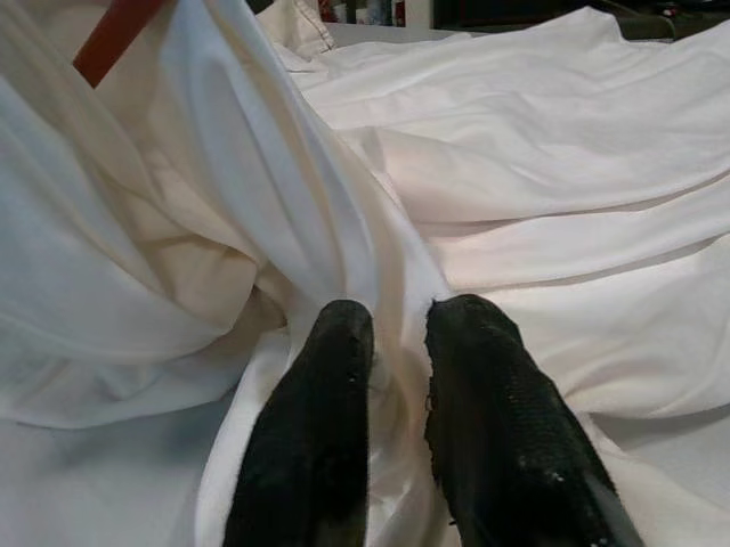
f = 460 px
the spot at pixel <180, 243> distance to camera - 15.1 centimeters
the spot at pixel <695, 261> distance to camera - 18.6 centimeters
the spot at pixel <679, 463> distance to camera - 12.4 centimeters
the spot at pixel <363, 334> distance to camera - 8.7 centimeters
